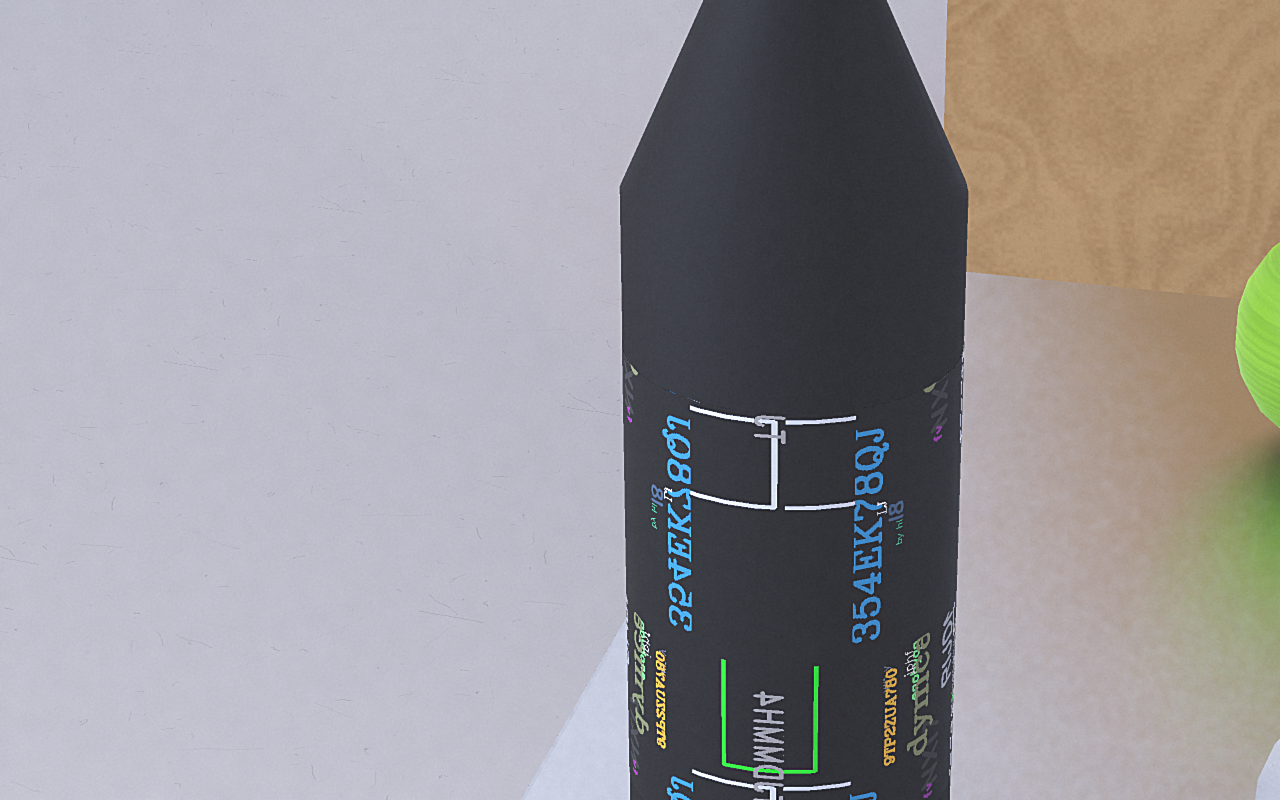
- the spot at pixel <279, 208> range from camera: 3.385 m.
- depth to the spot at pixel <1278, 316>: 1.000 m.
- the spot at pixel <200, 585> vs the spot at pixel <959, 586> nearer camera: The spot at pixel <959, 586>.
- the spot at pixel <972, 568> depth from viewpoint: 0.968 m.
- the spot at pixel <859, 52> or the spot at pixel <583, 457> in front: The spot at pixel <859, 52>.
